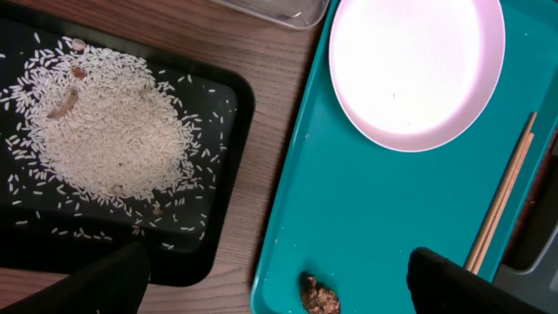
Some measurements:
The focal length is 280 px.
<question>Horizontally in the image, which side of the brown scrap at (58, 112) is the gripper on?</question>
<answer>Right</answer>
<question>Which is it in the photo: is the plate at (417, 49) up or down from the brown scrap?</question>
<answer>Up</answer>
<question>Toward which side of the frame must the brown scrap be moved to get to the plate at (417, 49)? Say left or right.</question>
<answer>Right</answer>
<question>Will the fingertips stop short of the plate at (417, 49) if the gripper is pushed forward 0.3 m?</question>
<answer>No</answer>
<question>Would the gripper's fingertips stop short of the brown scrap on a forward move of 0.26 m?</question>
<answer>No</answer>
